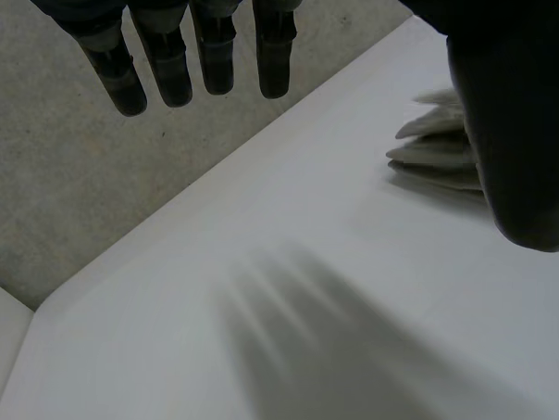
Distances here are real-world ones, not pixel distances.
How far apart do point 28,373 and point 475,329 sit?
47.0 centimetres

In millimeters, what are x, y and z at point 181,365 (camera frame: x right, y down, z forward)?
(-73, 117, 272)

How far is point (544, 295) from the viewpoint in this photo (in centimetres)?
17.2

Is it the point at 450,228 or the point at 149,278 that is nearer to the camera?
the point at 450,228

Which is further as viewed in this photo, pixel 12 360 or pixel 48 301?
pixel 48 301

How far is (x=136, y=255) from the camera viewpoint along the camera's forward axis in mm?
529

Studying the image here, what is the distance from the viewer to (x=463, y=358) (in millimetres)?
170

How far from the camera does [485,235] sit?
0.218m

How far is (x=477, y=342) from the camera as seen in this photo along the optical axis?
0.564ft

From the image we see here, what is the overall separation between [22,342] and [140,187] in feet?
0.941

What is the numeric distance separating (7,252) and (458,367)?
0.672m

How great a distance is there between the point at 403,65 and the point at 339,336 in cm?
47.0

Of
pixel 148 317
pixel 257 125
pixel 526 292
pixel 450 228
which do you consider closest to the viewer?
pixel 526 292

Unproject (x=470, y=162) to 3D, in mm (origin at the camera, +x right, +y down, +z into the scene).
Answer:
(138, -34, 258)

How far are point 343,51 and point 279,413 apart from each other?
0.703 meters

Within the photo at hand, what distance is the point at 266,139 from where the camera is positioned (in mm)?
634

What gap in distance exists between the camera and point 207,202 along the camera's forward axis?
53.4cm

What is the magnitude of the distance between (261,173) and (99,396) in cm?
31.6

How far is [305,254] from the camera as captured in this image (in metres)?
0.299

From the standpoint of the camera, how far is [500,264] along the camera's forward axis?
0.198 metres

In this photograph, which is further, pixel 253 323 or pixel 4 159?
pixel 4 159

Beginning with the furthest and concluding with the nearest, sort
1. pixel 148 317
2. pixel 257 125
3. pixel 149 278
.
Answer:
1. pixel 257 125
2. pixel 149 278
3. pixel 148 317

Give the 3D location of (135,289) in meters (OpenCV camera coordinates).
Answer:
(-0.169, 0.094, 0.428)
